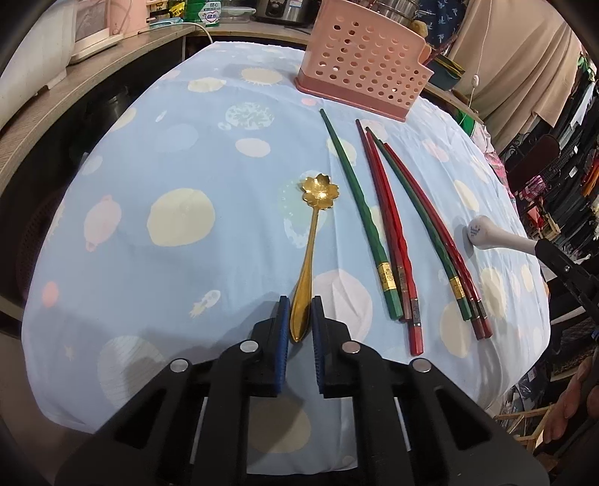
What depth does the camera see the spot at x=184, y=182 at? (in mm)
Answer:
Close to 148 millimeters.
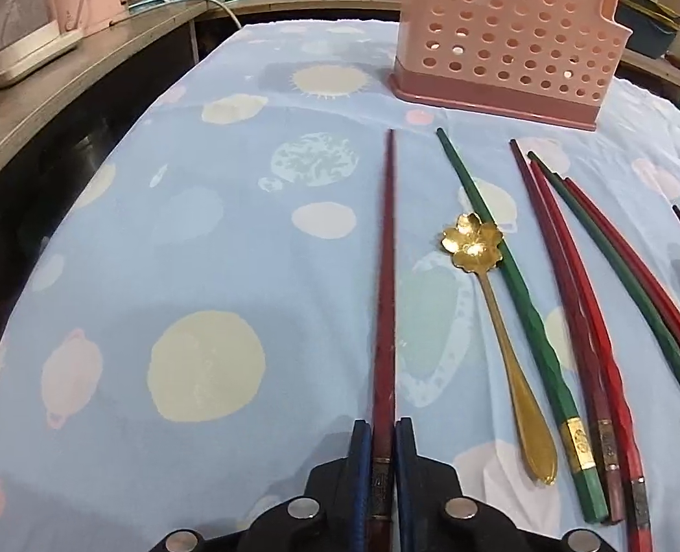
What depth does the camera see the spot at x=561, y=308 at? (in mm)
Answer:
Close to 157 millimeters.
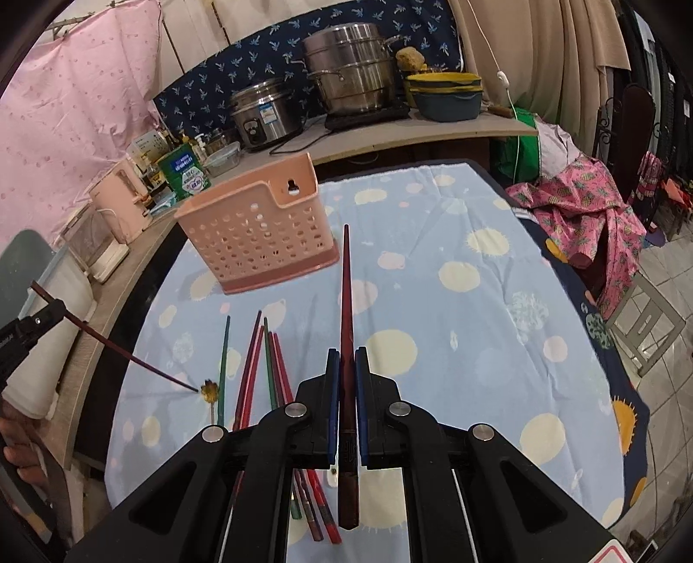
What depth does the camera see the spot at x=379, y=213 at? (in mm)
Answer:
Close to 423 millimeters.
